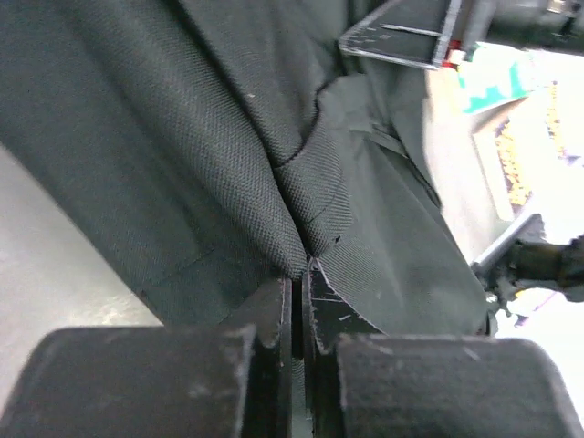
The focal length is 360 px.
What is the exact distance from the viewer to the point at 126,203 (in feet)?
0.623

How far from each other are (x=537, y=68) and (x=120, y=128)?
1.948ft

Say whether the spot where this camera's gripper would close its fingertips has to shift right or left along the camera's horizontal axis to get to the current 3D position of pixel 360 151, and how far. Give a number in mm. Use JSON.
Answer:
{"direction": "right", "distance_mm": 52}

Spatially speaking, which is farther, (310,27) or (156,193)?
(310,27)

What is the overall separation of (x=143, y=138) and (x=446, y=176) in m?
0.354

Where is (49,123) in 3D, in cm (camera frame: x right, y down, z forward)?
(-12.1, -4.7, 17.2)

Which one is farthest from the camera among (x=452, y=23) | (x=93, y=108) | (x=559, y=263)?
(x=559, y=263)

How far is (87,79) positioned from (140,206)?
2.64 inches

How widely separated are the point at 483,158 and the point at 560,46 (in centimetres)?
22.5

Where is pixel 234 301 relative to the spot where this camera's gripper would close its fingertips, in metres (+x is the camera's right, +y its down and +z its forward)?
(-0.036, 0.027, 0.050)

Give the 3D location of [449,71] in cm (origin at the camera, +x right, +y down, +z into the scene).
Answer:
(17.0, -16.5, 39.4)

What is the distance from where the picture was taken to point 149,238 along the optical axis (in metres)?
0.195

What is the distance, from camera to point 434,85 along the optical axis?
40.8 cm

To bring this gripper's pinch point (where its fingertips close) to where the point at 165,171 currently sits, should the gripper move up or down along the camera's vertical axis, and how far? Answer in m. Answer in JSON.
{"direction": "up", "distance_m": 0.045}

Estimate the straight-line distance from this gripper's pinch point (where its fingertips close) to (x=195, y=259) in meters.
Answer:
0.078

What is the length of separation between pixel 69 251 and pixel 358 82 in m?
0.236

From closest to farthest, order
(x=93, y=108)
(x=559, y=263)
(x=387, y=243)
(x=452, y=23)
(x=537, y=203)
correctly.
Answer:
(x=93, y=108) < (x=452, y=23) < (x=387, y=243) < (x=559, y=263) < (x=537, y=203)

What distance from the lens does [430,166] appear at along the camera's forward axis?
407 millimetres

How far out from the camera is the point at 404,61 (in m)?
0.273

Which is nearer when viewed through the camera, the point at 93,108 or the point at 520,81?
the point at 93,108

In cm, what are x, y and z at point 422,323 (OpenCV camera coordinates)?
(11.5, 9.5, 32.4)

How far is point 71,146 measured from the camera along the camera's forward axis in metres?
0.177

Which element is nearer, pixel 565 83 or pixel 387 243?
pixel 387 243

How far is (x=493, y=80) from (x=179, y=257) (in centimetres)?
43.4

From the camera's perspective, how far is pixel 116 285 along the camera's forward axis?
23.0 cm

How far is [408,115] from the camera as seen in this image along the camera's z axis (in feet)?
1.114

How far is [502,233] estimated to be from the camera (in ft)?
1.639
